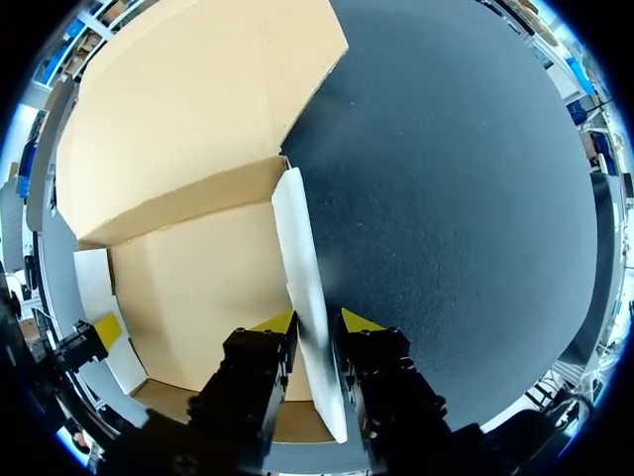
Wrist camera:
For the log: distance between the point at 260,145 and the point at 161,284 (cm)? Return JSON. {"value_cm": 11.8}
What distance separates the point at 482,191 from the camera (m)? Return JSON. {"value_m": 0.106}
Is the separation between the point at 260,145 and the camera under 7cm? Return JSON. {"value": false}
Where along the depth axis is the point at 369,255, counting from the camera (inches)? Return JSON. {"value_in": 4.3}
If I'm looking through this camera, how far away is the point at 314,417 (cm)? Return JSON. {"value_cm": 9.8}
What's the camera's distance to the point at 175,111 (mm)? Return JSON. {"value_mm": 113}
